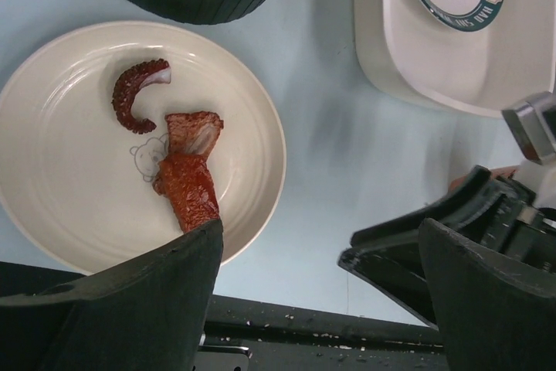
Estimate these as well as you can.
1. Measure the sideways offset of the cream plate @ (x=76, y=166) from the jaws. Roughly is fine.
0.18m to the left
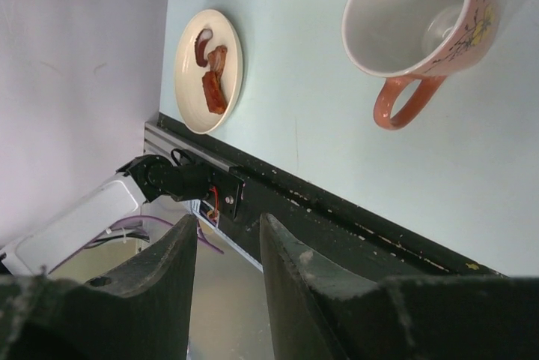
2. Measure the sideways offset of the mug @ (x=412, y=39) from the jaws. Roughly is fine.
0.16m to the right
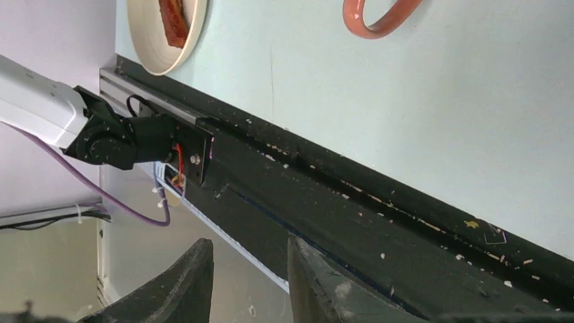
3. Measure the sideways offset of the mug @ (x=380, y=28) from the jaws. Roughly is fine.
0.08m to the right
